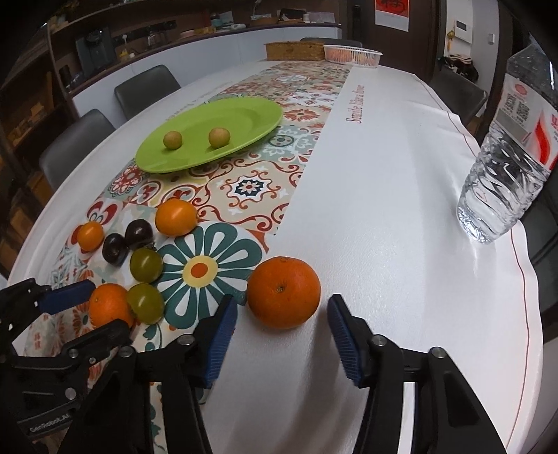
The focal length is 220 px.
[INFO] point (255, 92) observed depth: 39 cm
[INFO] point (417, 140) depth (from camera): 24 cm
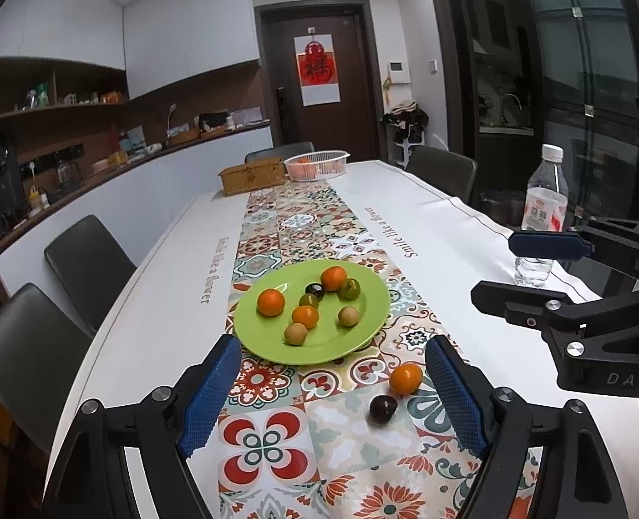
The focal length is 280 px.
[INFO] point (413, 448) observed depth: 20 cm
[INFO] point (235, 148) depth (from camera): 182 cm
